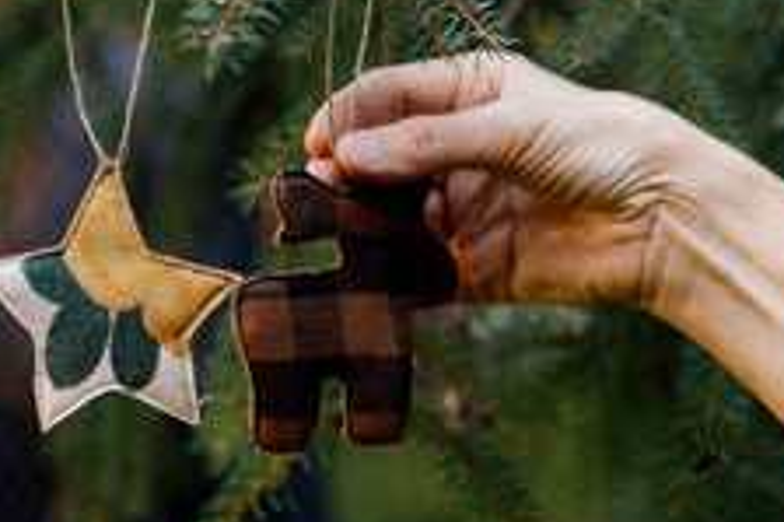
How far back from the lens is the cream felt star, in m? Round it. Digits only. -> 0.70
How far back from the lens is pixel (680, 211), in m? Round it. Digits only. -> 0.72
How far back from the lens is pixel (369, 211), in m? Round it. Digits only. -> 0.71
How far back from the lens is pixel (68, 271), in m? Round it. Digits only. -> 0.70
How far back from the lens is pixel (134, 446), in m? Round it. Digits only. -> 0.97
